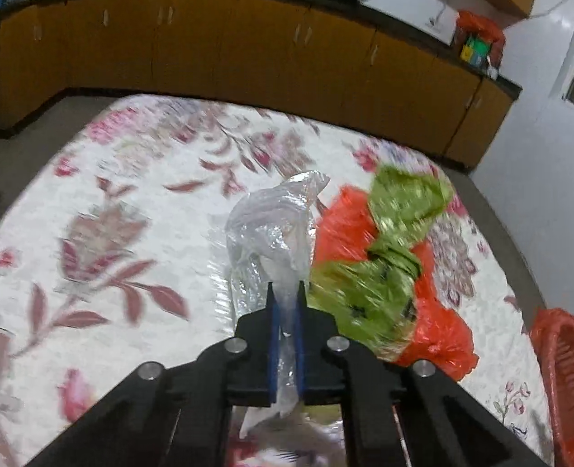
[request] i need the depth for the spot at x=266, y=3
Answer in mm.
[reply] 1056 mm
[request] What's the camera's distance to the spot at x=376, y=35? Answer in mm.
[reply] 1166 mm
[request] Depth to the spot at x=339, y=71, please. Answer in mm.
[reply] 1337 mm
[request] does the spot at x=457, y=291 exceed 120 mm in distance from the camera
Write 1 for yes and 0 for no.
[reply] 1
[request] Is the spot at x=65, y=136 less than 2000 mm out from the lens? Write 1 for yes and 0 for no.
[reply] 1
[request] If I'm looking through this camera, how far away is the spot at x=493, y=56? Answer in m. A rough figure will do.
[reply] 1.33 m
